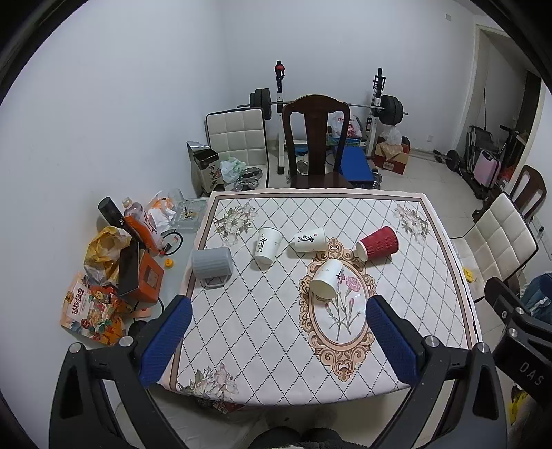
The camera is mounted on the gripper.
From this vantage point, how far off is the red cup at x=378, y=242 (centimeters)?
55.1
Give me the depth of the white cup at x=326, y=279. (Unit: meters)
0.493
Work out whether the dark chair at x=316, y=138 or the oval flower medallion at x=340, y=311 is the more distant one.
dark chair
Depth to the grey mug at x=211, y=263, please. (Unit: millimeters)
539
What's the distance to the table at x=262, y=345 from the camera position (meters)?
0.465
